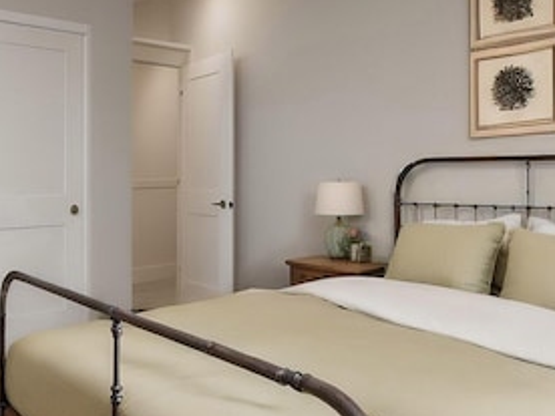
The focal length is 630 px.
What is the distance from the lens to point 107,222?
412 centimetres

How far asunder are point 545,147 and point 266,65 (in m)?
2.20

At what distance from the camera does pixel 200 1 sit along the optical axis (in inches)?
206

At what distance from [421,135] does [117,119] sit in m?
1.96

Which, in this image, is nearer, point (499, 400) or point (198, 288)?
point (499, 400)

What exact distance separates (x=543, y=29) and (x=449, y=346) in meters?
1.88

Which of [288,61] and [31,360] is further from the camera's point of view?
[288,61]

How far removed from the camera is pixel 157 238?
21.5ft

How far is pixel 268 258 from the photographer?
15.4 ft

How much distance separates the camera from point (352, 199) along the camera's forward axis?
3.88m

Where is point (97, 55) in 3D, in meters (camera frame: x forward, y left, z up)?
(4.02, 1.19, 1.01)

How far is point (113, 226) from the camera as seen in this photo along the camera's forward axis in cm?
414

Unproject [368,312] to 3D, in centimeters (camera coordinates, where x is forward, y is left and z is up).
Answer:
(250, -35, -40)

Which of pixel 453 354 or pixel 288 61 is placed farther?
pixel 288 61

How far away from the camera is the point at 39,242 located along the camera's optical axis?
152 inches

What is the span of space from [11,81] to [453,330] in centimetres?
290

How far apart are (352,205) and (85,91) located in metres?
1.87

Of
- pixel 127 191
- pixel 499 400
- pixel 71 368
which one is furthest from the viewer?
pixel 127 191

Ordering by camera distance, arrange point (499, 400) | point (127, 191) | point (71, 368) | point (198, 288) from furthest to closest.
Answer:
point (198, 288)
point (127, 191)
point (71, 368)
point (499, 400)

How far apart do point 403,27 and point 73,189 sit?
2.29 m

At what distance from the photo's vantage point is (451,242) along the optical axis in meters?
2.95

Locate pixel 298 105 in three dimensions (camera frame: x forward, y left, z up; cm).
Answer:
(444, -14, 73)

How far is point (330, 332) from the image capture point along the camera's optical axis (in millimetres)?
2204
